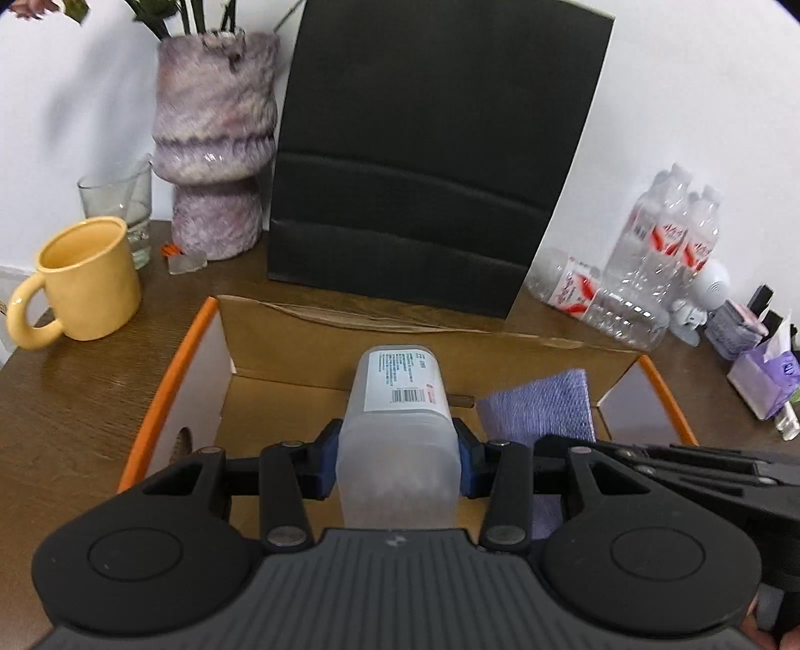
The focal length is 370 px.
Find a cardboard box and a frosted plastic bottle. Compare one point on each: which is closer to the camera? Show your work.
Cardboard box: pixel (256, 375), depth ≈ 25.8 cm
Frosted plastic bottle: pixel (398, 463), depth ≈ 11.0 cm
Depths: 11.0 < 25.8
Closer to the camera: frosted plastic bottle
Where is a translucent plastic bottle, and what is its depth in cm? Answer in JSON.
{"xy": [609, 305], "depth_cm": 38.7}
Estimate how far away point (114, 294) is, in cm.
24.9
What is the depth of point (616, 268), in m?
0.45
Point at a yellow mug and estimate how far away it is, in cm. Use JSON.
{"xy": [87, 276], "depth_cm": 21.7}
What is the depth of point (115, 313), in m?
0.26
